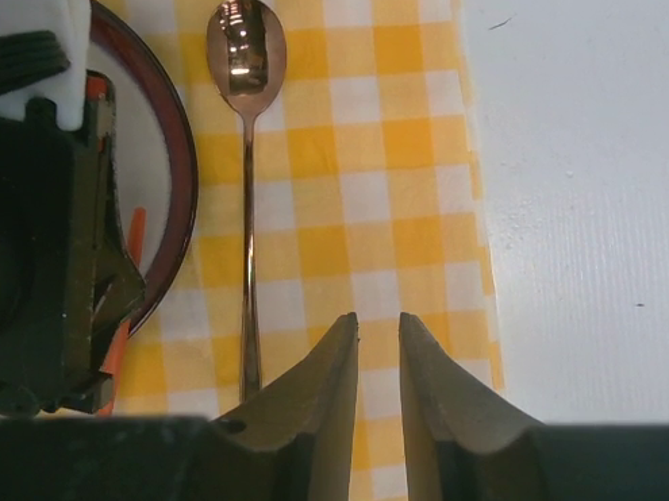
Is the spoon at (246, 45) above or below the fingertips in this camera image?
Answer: above
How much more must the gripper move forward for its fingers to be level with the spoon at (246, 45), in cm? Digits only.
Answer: 15.7
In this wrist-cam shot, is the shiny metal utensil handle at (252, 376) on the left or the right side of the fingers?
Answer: left
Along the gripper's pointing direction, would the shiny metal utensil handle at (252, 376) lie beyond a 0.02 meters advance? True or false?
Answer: true
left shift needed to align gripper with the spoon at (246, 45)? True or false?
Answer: true
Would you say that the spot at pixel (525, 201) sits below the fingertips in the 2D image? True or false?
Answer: false
